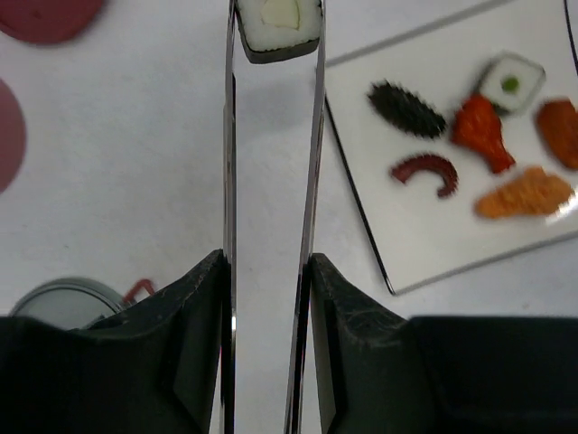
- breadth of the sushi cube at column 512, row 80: 4.4 cm
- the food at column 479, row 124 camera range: 29.2 cm
